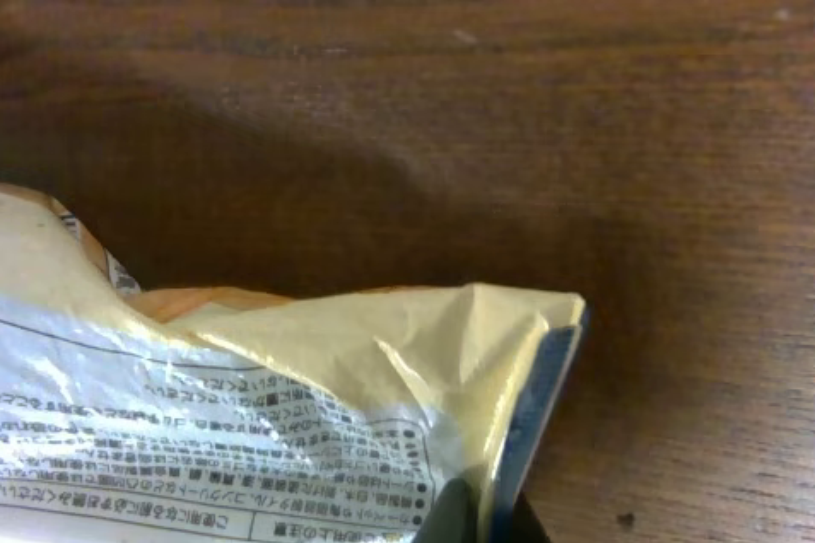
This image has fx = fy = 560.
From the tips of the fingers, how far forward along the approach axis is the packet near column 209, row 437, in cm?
The approach-axis offset between the TCP and the packet near column 209, row 437 is 1.0 centimetres.
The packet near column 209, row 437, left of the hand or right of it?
With the gripper as reference, the packet near column 209, row 437 sits to the left.
